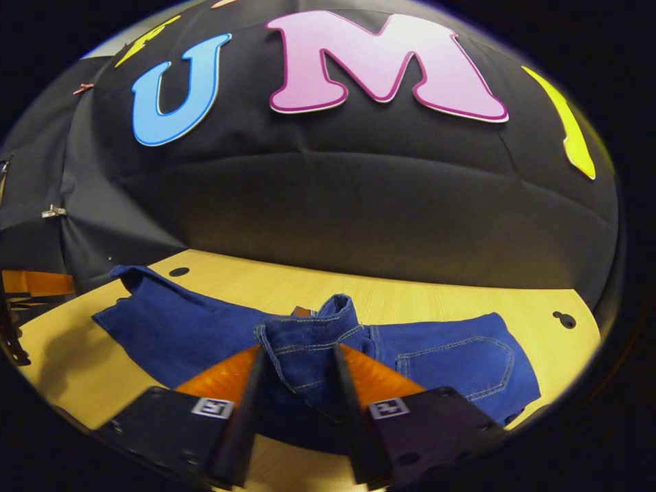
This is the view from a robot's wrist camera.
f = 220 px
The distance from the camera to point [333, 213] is 350 mm.
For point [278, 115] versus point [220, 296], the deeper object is point [220, 296].
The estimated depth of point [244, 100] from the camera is 260 mm.
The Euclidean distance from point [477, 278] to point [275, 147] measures 434 mm.
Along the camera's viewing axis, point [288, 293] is 382 mm out.
